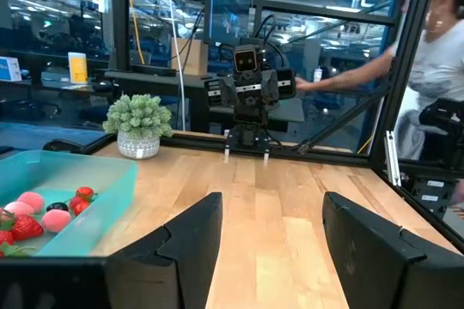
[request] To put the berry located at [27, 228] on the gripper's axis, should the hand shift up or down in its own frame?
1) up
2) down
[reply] 2
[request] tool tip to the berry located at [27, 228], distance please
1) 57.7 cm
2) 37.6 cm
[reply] 2
